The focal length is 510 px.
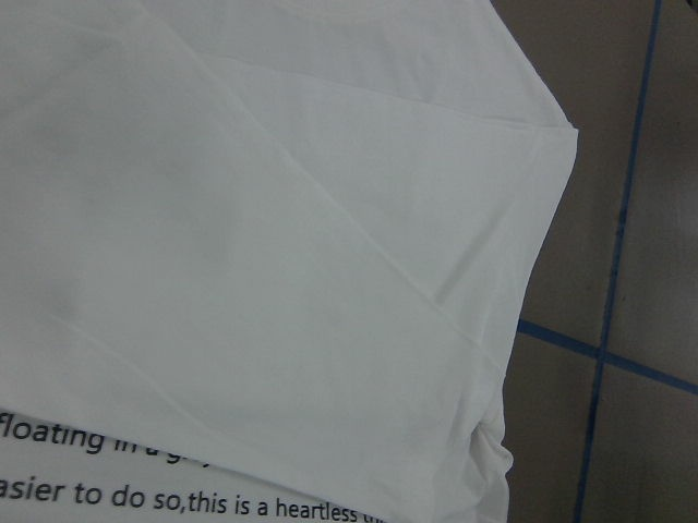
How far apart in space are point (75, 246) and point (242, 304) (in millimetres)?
81

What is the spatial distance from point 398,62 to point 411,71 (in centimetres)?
1.1

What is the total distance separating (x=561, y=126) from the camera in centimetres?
40.9

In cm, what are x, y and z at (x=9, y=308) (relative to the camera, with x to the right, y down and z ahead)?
(-13.9, 1.8, 20.7)

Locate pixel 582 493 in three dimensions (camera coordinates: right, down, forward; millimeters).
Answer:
(197, 193, 427)

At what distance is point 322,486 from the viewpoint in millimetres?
285

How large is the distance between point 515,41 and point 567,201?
0.133m

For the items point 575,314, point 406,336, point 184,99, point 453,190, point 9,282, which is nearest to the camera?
point 9,282

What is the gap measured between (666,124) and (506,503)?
40.4cm

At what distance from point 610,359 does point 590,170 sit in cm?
16.8

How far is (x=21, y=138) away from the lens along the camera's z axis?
0.208 metres

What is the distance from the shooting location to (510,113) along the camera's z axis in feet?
1.240

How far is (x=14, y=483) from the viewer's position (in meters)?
0.204

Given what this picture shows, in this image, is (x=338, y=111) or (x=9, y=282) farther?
(x=338, y=111)

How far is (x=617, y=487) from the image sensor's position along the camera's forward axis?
0.457m

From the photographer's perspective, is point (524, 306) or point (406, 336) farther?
point (524, 306)

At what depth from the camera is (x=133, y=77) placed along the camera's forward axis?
0.233 metres

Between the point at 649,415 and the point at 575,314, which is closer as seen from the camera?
the point at 575,314

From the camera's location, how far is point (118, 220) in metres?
0.230

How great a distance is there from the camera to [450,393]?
0.343 meters

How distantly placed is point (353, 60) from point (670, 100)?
1.283 ft

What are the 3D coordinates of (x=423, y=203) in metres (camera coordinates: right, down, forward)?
(0.048, -0.040, 0.331)

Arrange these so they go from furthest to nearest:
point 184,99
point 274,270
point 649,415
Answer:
point 649,415
point 274,270
point 184,99
